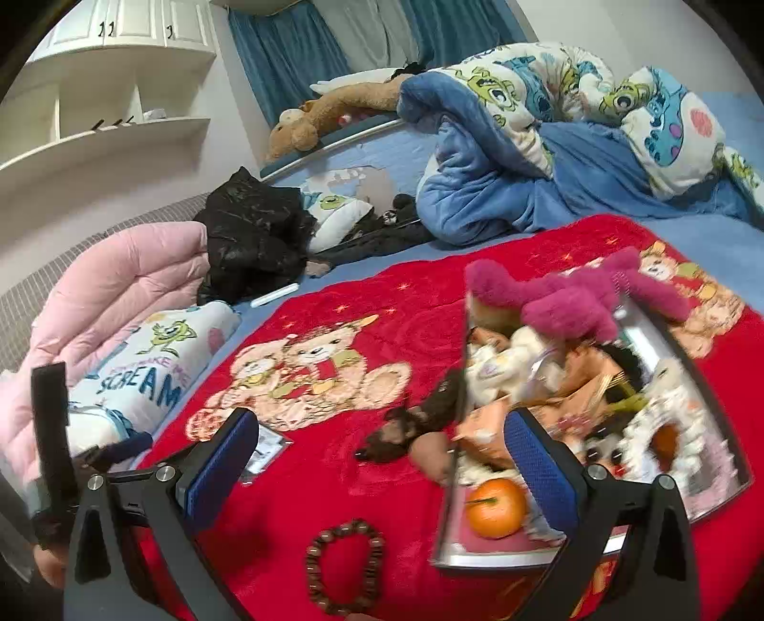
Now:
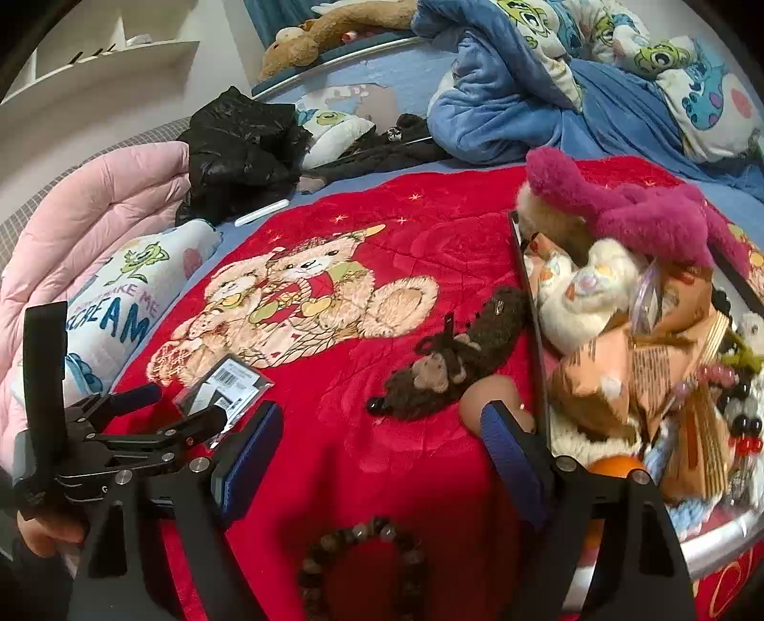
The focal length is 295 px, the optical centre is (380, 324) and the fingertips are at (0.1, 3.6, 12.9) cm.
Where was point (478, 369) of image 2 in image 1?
[424, 428]
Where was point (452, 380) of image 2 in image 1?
[405, 435]
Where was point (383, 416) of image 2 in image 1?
[365, 461]
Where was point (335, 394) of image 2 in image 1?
[335, 448]
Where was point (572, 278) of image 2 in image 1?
[481, 366]
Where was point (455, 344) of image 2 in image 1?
[408, 413]
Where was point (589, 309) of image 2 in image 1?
[493, 385]
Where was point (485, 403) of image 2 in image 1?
[423, 449]
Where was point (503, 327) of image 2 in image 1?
[446, 399]
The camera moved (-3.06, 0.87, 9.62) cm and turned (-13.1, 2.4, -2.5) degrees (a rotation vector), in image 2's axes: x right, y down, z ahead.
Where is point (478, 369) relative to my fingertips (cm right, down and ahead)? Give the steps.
Same point in image 1: (424, 428)
Lens distortion: small
Corrected for the turn = (424, 428) rotated by (13.1, -2.4, 2.5) degrees = (407, 358)
Parallax in x = 407 - 478 = -71 px
Pixels from centre = 407 - 380 = 27 px
Depth = (focal length * move right - pixels from centre * move ahead) / parallax = (295 * (-3.06) - 27 * 9.62) / (-71) = (-902.7 - 259.74) / (-71) = -1162.44 / (-71) = 16.4 cm
Right of the camera ~ 5.7 cm
Down from the camera ~ 2.6 cm
Offset = (right, down, depth) - fingertips = (5.7, 2.6, 16.4) - (0.1, 3.6, 12.9) = (5.6, -1.0, 3.5) cm
If I closed now, would that point be between the fingertips? no
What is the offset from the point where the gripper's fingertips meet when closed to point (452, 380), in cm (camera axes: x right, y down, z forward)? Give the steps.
Same point in image 1: (405, 435)
Lens distortion: small
Corrected for the turn = (405, 435) rotated by (13.1, -2.4, 2.5) degrees = (388, 363)
Parallax in x = 388 - 452 = -64 px
Pixels from centre = 388 - 380 = 8 px
Depth = (focal length * move right - pixels from centre * move ahead) / parallax = (295 * (-3.06) - 8 * 9.62) / (-64) = (-902.7 - 76.96) / (-64) = -979.66 / (-64) = 15.3 cm
Right of the camera ~ 3.9 cm
Down from the camera ~ 3.0 cm
Offset = (right, down, depth) - fingertips = (3.9, 3.0, 15.3) - (0.1, 3.6, 12.9) = (3.8, -0.6, 2.4) cm
If I closed now, would that point be between the fingertips? no
